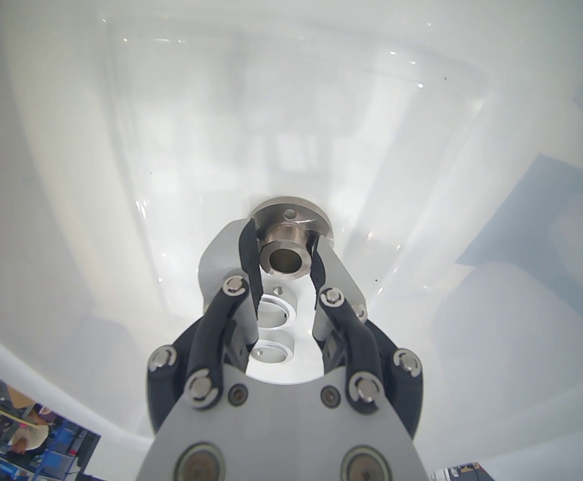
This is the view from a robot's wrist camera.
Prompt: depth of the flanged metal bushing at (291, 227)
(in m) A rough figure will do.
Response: It's about 0.12 metres away.

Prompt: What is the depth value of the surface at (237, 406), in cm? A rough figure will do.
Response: About 6 centimetres.

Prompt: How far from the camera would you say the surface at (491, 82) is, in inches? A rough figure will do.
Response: I'd say 3 inches.

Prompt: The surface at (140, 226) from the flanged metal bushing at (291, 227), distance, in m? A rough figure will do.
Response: 0.11 metres

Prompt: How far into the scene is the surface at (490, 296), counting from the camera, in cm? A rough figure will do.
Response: Approximately 19 centimetres.

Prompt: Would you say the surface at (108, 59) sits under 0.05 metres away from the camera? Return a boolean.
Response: false

